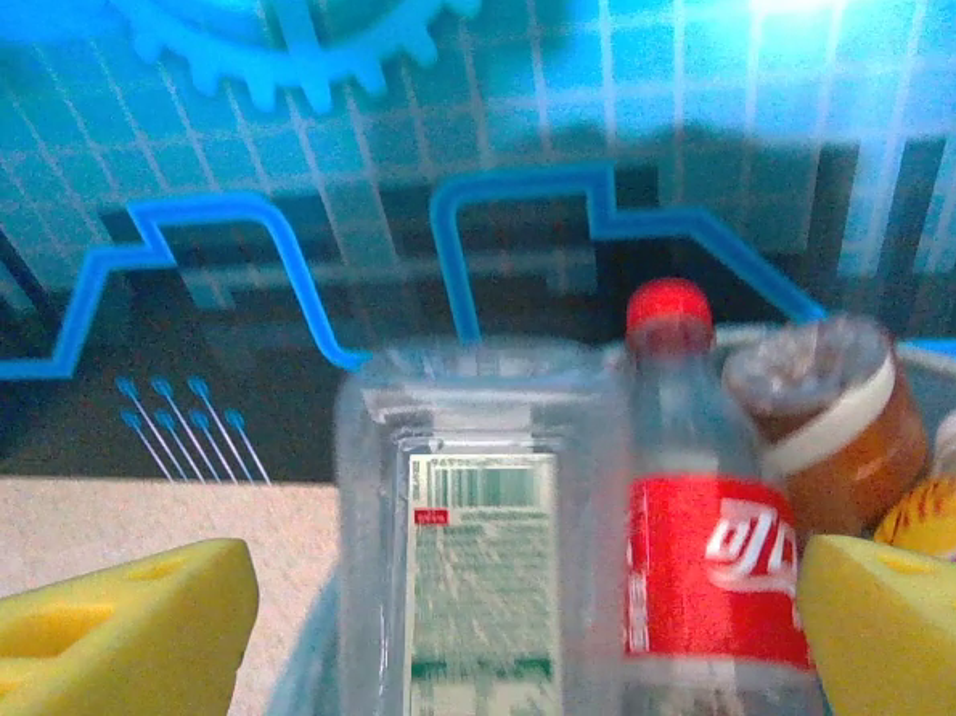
To center the bottle at column 715, row 644 on the gripper's axis, what sideways and vertical motion is required? Answer: right: 4.5 cm, down: 5.7 cm
How far are the tips of the gripper jaws from the red label at column 712, row 546? Answer: 8.4 cm
How far does the TCP still need to travel forward to reach the level of the bottle at column 715, row 644? Answer: 3.1 cm
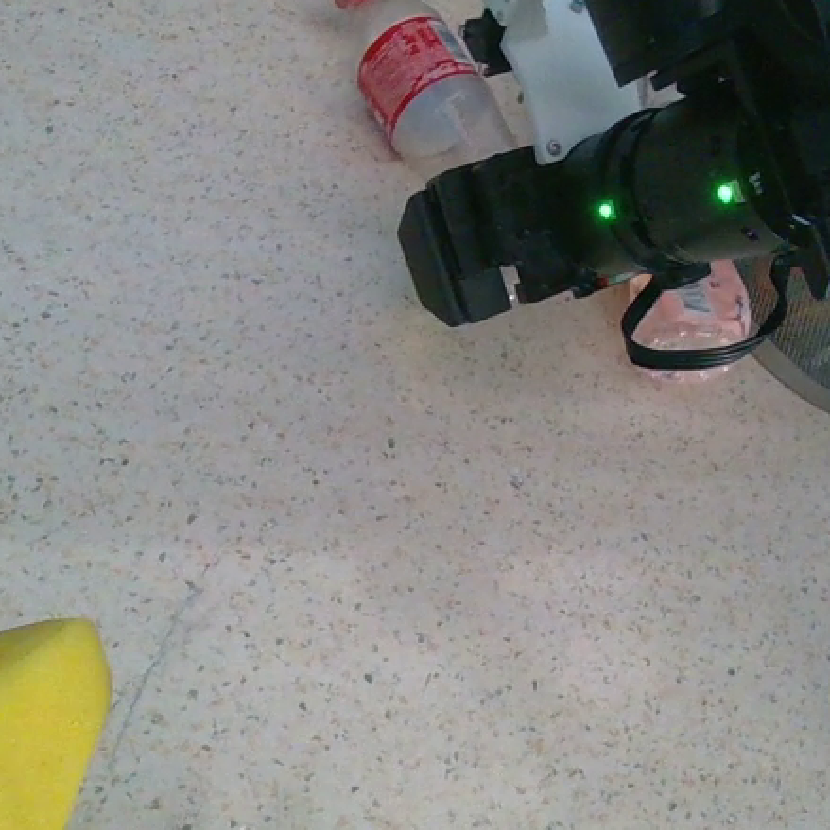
How far are the tips of the gripper jaws from the pink-labelled plastic bottle at column 704, row 314? Answer: 31.7 cm
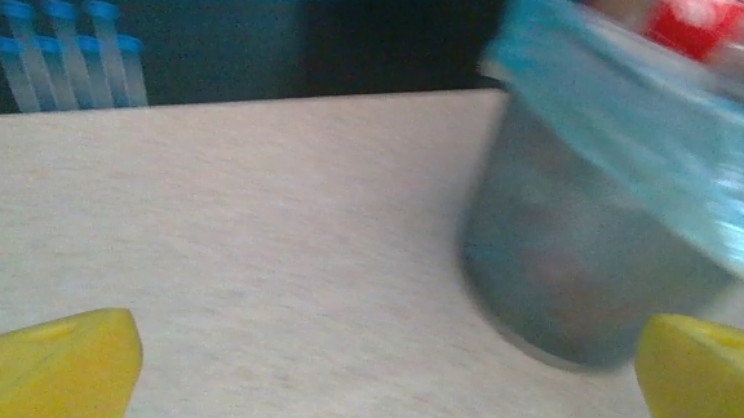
How far are the tips of the gripper jaws from the red label at column 702, row 13? Answer: 31.5 cm
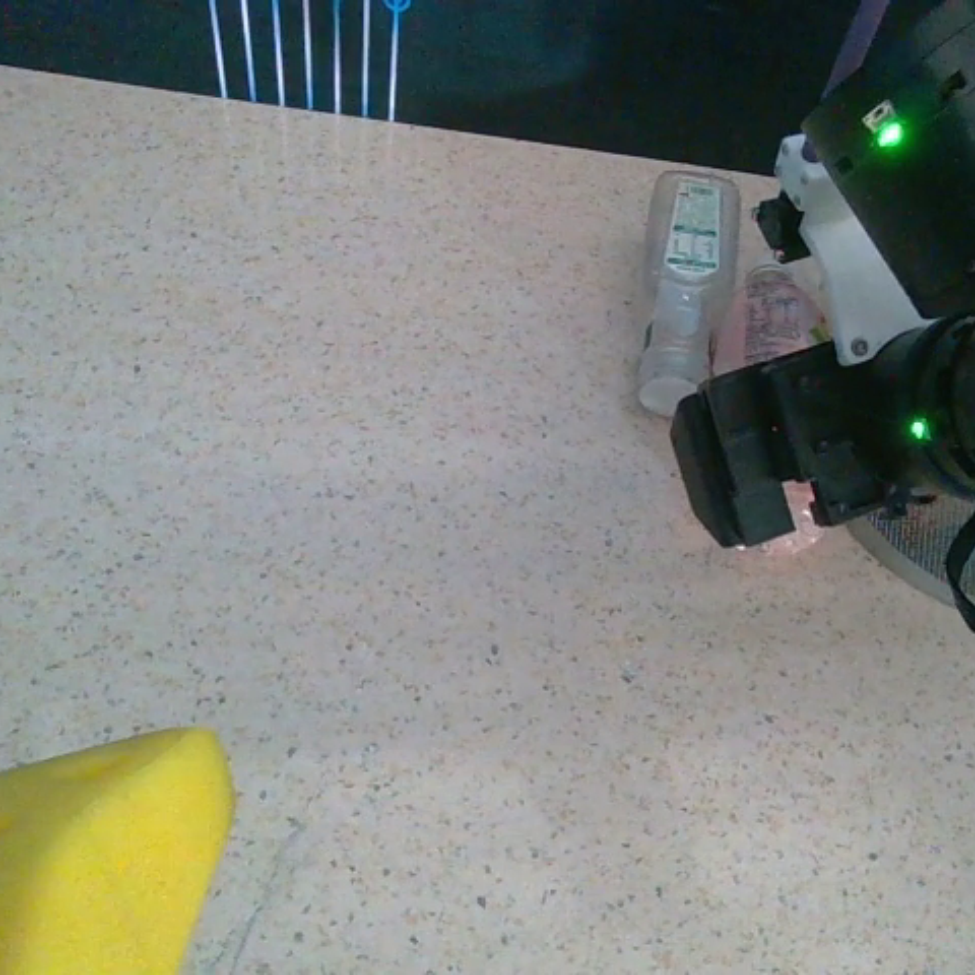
How far are the tips of the gripper jaws from the white-capped bottle at column 693, row 228? Answer: 43.7 cm
